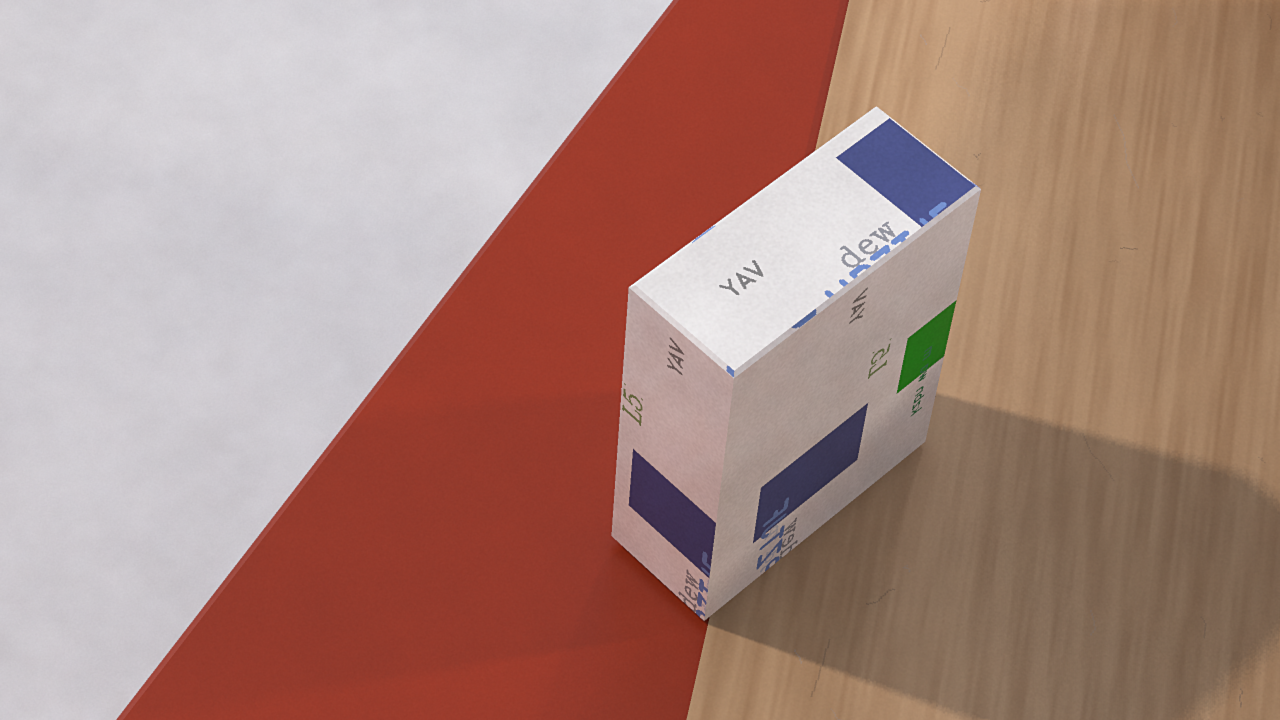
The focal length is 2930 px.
Operator: distance from camera to the box at [787, 359]? [mm] Return JSON.
Robot: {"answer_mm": 525}
Operator: Determine the distance from the box at [787, 359] to point [1231, 337]. [mm] Return JSON.
Robot: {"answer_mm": 144}
Operator: Tell me the distance between the camera and point [802, 602]. [mm] Return JSON.
Robot: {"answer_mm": 585}
Operator: Let me know the depth of point [747, 460]. [mm] Return JSON.
Robot: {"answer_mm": 542}
Operator: what depth is point [811, 527] at
[mm] Return JSON.
Robot: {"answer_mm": 591}
